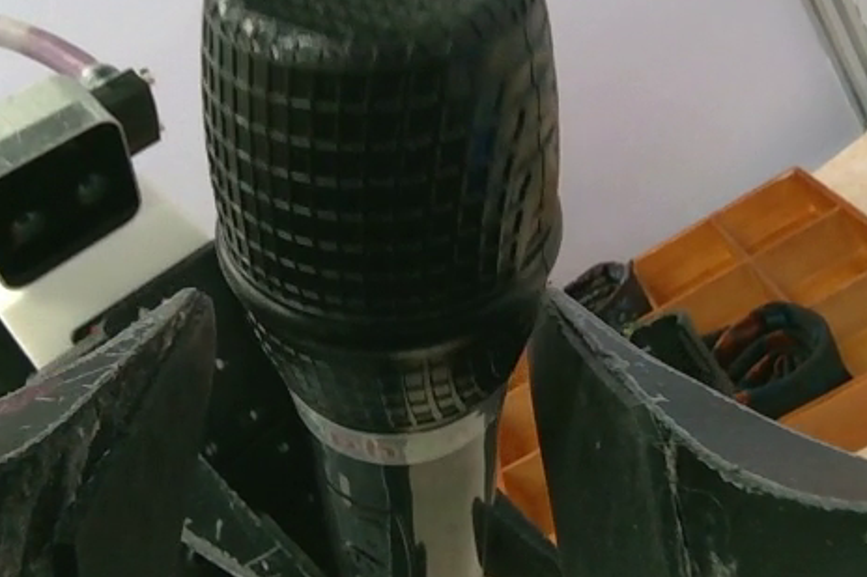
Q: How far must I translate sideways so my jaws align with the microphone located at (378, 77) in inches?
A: Right: 0.1 inches
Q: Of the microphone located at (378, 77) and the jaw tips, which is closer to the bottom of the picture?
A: The jaw tips
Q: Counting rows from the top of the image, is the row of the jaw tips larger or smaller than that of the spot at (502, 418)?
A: Smaller
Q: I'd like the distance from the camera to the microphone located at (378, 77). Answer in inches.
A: 3.0 inches
